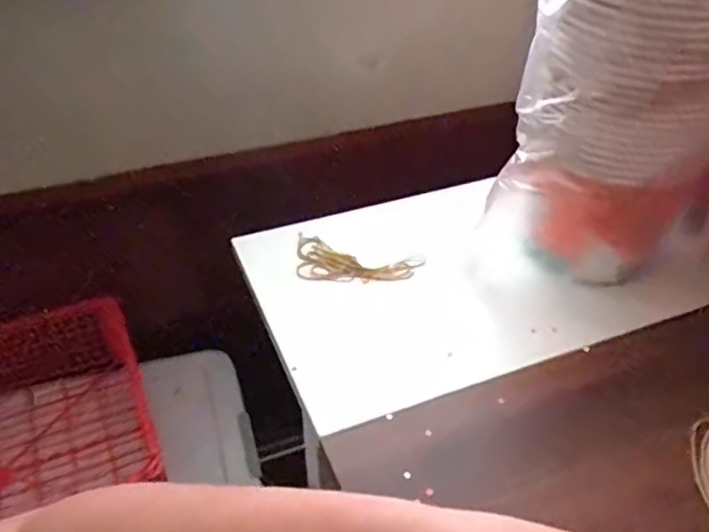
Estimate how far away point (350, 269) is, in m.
0.659
